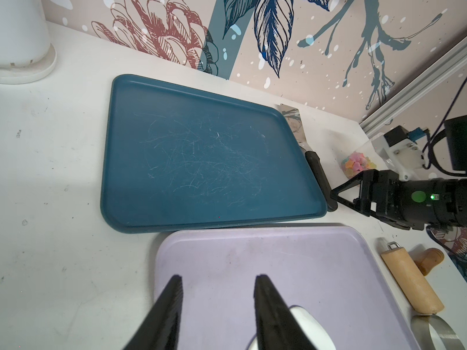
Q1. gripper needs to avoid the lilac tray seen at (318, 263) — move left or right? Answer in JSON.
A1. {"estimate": "left"}

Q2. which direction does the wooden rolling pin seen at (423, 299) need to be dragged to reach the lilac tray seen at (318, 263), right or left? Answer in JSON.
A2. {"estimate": "left"}

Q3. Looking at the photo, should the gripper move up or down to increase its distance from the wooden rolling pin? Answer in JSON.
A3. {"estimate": "up"}

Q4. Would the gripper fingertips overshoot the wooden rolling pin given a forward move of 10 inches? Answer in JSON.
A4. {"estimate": true}

